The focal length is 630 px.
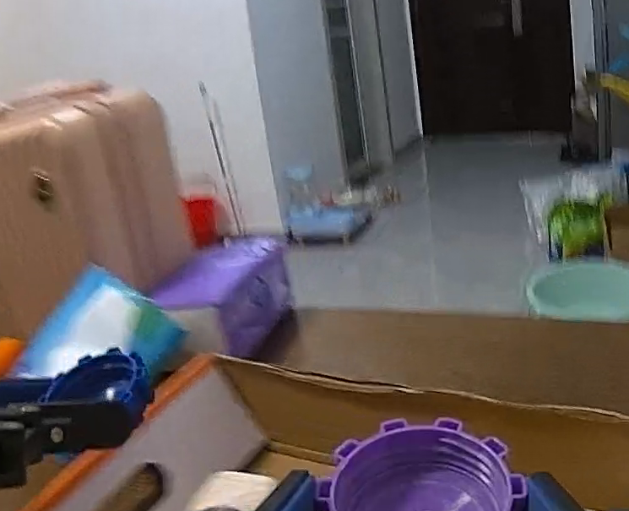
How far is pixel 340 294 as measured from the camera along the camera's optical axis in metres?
2.464

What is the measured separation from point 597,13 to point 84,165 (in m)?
2.600

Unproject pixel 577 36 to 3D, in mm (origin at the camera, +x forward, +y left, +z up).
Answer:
(3986, -1782, 1603)

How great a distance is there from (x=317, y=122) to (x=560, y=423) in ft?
10.318

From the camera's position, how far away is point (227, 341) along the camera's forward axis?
0.497 metres

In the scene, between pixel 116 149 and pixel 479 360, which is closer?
pixel 479 360

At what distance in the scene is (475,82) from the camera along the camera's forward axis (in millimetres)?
4437

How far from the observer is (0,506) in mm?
394

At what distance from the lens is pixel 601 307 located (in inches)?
69.43

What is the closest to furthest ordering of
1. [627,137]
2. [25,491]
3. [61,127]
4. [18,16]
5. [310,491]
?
[310,491], [25,491], [61,127], [627,137], [18,16]

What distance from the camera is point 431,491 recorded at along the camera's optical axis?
5.74 inches

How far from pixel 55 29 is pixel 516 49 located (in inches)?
120.78

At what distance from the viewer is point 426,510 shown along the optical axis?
142 millimetres

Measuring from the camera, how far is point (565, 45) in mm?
4054

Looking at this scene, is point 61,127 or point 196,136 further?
point 196,136

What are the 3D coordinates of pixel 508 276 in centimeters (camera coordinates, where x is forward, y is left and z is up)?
(235.5, -74.8, -7.5)

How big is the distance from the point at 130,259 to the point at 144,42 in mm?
2635

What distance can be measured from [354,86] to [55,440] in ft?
12.740

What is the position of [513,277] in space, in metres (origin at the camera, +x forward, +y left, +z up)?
(2.325, -0.759, -0.077)

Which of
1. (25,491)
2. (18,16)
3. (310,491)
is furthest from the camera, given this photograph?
(18,16)

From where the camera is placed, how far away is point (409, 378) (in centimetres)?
45.5

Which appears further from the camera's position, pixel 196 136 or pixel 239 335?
pixel 196 136

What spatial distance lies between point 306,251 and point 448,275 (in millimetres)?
762
